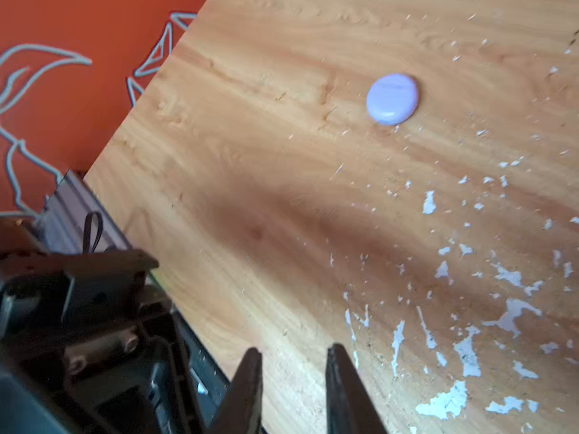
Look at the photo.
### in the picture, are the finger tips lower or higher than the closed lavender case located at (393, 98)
The finger tips are lower in the picture.

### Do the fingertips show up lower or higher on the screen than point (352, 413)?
The fingertips are higher in the image.

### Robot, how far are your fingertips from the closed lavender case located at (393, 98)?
Something like 266mm.

